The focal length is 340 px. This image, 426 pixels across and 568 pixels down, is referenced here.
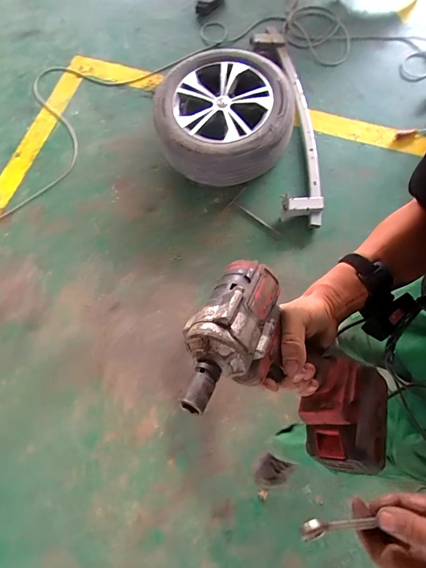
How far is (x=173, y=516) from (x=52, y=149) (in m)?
1.692

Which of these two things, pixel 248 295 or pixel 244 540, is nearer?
pixel 248 295

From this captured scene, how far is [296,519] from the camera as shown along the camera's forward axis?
1163 millimetres

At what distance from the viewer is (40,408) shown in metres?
1.432

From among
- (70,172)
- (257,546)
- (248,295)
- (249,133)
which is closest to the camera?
(248,295)

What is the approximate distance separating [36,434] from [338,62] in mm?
2264

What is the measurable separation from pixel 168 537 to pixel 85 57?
227.9cm

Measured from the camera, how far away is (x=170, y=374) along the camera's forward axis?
1.331 meters

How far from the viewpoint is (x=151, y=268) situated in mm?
1472

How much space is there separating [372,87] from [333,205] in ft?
2.261

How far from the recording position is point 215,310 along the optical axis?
30.7cm

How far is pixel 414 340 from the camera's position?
0.621 meters

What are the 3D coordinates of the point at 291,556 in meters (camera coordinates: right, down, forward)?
(0.261, 0.913, 1.123)

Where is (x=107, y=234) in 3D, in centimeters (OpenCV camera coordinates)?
(-49.0, -23.0, 156.0)

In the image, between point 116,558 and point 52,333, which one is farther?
point 52,333

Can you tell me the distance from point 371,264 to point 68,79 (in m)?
1.968

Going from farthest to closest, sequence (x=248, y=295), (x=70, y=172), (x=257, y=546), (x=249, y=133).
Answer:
(x=70, y=172) → (x=249, y=133) → (x=257, y=546) → (x=248, y=295)

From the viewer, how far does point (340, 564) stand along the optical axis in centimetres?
110.5

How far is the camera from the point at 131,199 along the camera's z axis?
1568 millimetres

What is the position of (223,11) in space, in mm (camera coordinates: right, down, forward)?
(57, -1538, 1892)

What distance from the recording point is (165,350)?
4.416 feet

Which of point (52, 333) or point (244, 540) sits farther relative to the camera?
point (52, 333)

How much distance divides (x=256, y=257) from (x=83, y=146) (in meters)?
1.008
